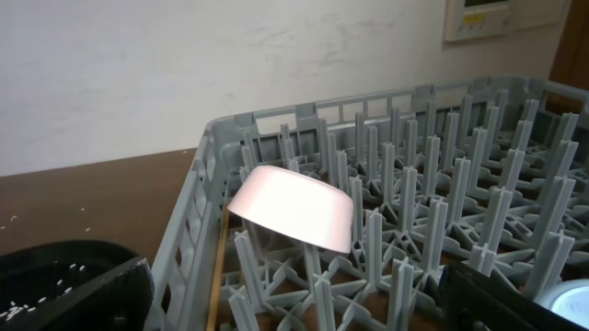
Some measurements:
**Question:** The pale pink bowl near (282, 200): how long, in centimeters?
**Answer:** 10.0

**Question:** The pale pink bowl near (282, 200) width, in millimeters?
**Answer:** 51

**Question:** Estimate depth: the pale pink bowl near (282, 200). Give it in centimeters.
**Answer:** 23.6

